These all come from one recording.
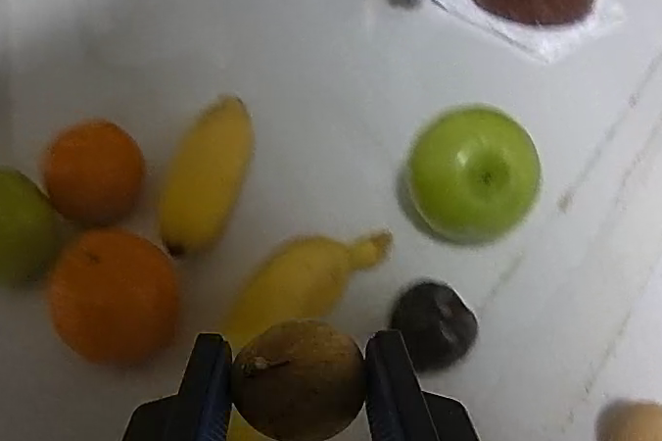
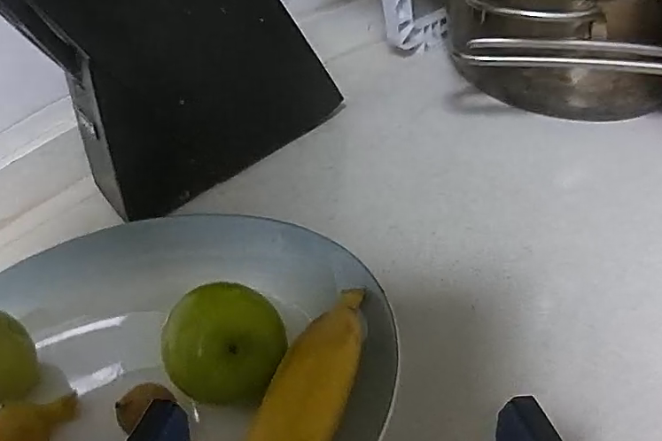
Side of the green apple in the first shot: right.
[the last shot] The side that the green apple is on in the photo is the left.
